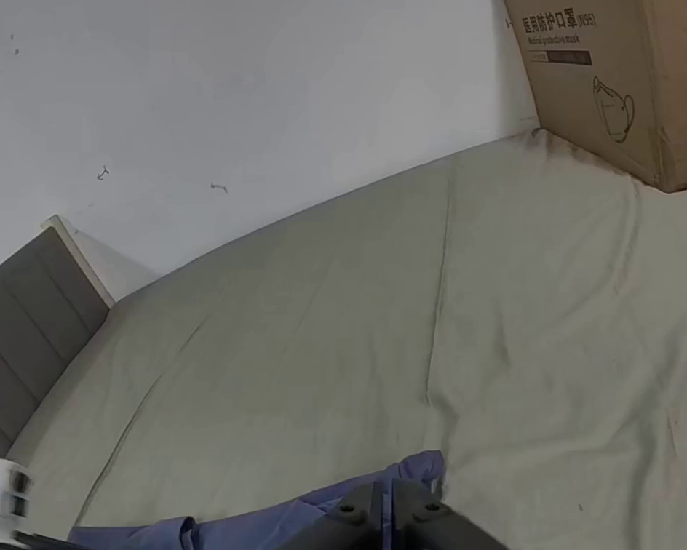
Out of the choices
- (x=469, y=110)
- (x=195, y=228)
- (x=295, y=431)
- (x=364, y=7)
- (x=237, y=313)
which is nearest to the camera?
(x=295, y=431)

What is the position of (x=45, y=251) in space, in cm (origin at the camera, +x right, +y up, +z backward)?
(-95.6, 9.8, -111.5)

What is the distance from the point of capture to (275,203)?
1194mm

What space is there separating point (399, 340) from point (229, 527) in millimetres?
281

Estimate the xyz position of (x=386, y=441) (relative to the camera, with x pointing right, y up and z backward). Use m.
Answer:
(0.038, -0.155, -0.361)

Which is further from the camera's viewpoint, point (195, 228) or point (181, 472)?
point (195, 228)

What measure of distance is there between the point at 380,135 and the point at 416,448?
3.030ft

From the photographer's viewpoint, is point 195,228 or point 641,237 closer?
point 641,237

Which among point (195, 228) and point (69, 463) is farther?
point (195, 228)

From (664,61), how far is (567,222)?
29.8 cm

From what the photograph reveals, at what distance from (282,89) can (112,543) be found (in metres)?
1.053

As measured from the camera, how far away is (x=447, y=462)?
1.032 feet

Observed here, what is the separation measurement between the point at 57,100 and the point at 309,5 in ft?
2.686

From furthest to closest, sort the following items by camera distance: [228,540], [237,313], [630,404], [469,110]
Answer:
[469,110] → [237,313] → [228,540] → [630,404]

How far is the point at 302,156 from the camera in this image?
112.8cm

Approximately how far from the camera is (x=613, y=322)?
14.16 inches

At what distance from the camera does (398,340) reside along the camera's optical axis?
0.486 m

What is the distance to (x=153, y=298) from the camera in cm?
111.7

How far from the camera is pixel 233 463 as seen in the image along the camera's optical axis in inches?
16.42

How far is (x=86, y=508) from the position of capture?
448mm

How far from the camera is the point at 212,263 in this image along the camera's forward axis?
3.668 feet

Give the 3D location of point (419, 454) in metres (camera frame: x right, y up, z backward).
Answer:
(0.064, -0.154, -0.329)

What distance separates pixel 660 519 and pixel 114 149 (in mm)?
1418
